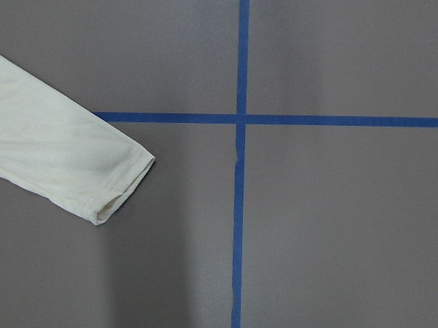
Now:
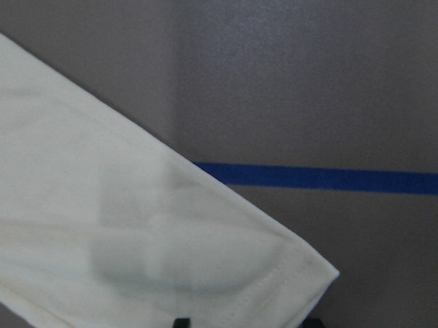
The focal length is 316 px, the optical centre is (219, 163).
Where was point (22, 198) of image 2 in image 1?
[11, 131]
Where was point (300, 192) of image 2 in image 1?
[141, 124]
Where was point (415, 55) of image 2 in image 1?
[190, 60]
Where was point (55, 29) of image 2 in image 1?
[22, 48]
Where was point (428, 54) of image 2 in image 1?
[196, 59]
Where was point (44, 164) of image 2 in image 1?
[21, 114]
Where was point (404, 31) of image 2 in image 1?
[186, 48]
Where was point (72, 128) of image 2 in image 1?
[33, 97]
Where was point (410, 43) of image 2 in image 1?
[188, 54]
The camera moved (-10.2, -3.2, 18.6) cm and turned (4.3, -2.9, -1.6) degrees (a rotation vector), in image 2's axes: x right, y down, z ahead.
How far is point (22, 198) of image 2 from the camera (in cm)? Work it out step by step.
Same point in image 1: (11, 131)
Lens distortion: small
With the camera's turn undone = (11, 131) rotated by (-4.3, 2.9, 1.6) degrees = (35, 150)
Parallax in y = 150 - 198 = -48 px
Pixels from centre = 150 - 163 = -13 px
Depth = (focal length · move down - pixels from centre · move ahead) / parallax = (316 · (-3.2) - (-13) · 18.6) / (-48) = (-1011.2 - (-241.8)) / (-48) = -769.4 / (-48) = 16.0 cm
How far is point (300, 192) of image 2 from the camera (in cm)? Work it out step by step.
Same point in image 1: (141, 124)
Lens distortion: small
With the camera's turn undone = (141, 124) rotated by (-4.3, 2.9, 1.6) degrees = (159, 146)
Parallax in x = 159 - 300 = -141 px
Pixels from centre = 159 - 219 = -60 px
Depth = (focal length · move right - pixels from centre · move ahead) / parallax = (316 · (-10.2) - (-60) · 18.6) / (-141) = (-3223.2 - (-1116)) / (-141) = -2107.2 / (-141) = 14.9 cm
